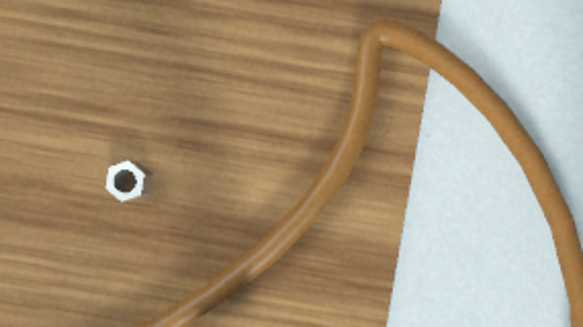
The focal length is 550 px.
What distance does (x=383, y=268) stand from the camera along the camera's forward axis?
0.479 feet

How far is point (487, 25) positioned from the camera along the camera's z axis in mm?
143

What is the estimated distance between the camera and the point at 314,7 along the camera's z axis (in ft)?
0.504

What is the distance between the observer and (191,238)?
0.524ft

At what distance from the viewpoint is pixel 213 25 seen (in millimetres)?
160

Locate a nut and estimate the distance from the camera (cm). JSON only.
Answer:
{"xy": [117, 180], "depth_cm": 16.2}

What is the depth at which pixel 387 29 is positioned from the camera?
0.142 m

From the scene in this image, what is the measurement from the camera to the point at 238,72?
158 mm
